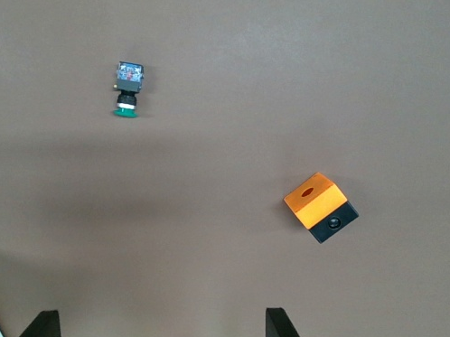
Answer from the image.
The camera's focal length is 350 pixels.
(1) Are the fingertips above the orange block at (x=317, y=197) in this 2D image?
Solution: no
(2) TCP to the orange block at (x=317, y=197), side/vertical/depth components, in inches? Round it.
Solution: 8 inches to the right, 0 inches up, 13 inches forward
